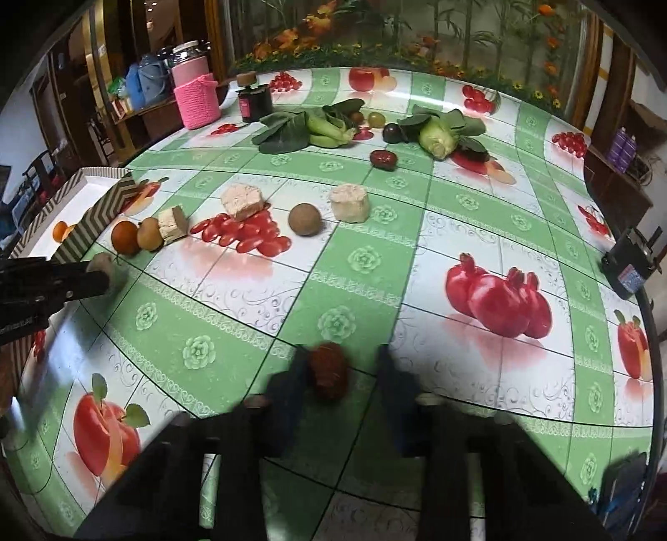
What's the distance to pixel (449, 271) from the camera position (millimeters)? 158
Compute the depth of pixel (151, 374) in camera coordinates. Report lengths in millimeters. 116
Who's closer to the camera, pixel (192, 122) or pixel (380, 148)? pixel (380, 148)
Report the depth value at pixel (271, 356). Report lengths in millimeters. 127
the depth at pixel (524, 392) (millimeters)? 103
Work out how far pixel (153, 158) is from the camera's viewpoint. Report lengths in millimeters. 325
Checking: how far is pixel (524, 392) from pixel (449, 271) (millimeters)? 93
